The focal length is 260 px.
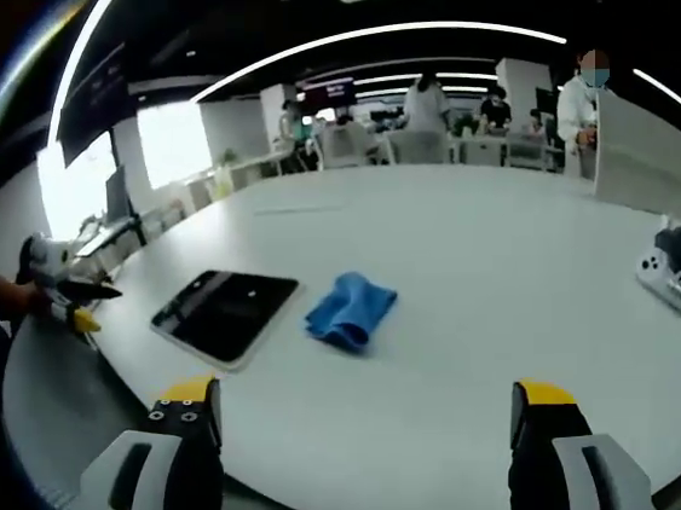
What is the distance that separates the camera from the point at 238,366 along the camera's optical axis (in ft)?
0.760

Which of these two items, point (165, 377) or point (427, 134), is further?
point (427, 134)

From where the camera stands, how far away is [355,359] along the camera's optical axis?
0.226 m

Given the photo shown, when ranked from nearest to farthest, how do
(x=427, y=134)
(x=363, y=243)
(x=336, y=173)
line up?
(x=363, y=243) < (x=336, y=173) < (x=427, y=134)

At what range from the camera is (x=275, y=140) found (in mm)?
4270

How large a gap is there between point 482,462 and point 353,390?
0.404 feet

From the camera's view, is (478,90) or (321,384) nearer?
(321,384)

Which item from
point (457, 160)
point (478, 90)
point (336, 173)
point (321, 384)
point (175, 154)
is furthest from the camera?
point (478, 90)

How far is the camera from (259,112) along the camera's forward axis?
559.3cm

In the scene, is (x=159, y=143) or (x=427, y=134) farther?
(x=159, y=143)

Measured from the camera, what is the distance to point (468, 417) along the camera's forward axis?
0.487 ft

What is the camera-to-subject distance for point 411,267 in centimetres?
34.7

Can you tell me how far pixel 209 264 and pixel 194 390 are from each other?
444 millimetres

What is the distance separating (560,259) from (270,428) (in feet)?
1.473

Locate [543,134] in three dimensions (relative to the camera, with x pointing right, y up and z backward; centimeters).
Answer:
(214.2, 134.9, -186.5)

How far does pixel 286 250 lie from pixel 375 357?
0.959 ft

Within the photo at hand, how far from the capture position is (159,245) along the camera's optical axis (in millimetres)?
698

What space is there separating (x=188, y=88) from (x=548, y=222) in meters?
6.286

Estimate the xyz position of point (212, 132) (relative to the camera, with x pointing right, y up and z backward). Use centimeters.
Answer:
(-286.0, 274.4, -468.5)

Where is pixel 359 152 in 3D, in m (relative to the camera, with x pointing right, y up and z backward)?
(0.165, 0.921, -2.166)

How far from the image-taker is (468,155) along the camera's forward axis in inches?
94.18

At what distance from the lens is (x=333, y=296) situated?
29.2 centimetres

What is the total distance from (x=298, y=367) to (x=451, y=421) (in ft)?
0.485
